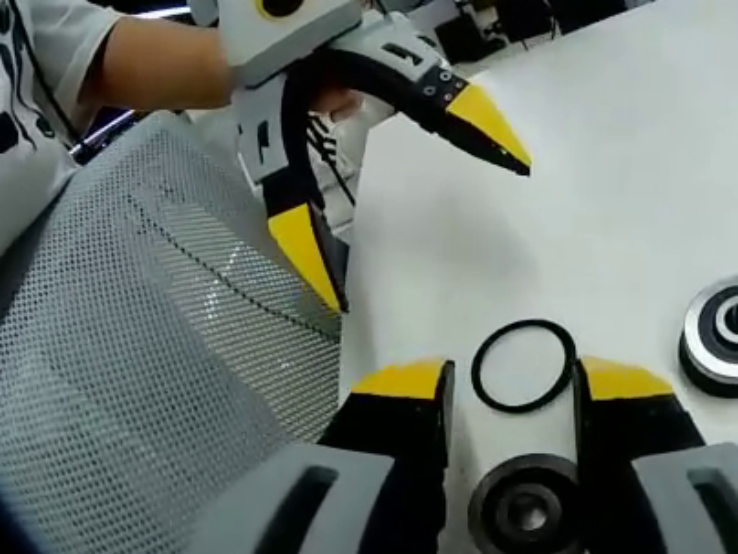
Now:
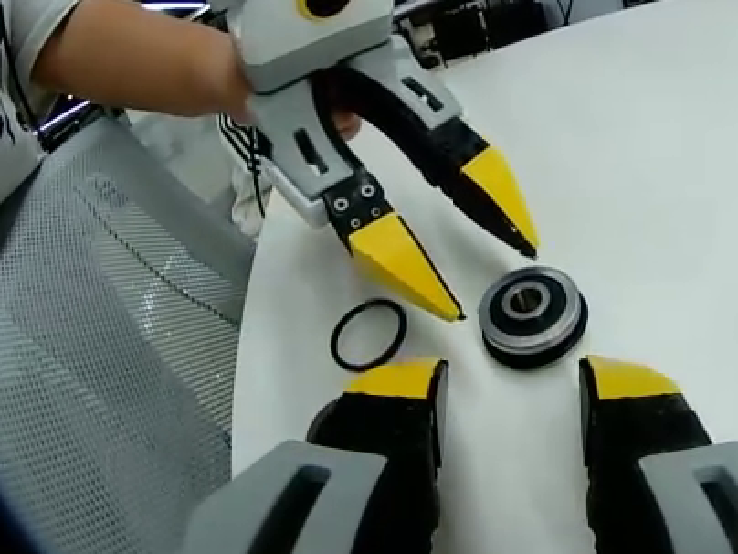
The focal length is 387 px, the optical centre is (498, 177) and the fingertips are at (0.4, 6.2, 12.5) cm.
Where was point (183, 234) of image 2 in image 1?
[245, 232]
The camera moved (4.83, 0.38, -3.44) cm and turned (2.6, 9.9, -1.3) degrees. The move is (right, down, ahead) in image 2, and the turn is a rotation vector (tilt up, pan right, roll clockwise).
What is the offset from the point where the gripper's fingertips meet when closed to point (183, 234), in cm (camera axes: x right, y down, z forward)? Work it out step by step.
In image 1: (245, 232)
Lens distortion: too large to triangulate
Estimated depth ≈ 22.3 cm
Right of the camera ≈ -24.3 cm
Down from the camera ≈ 4.4 cm
From the fingertips = (right, down, depth) − fingertips = (-24.3, 4.4, 22.3) − (0.4, 6.2, 12.5) = (-24.7, -1.8, 9.8) cm
Between the fingers? no
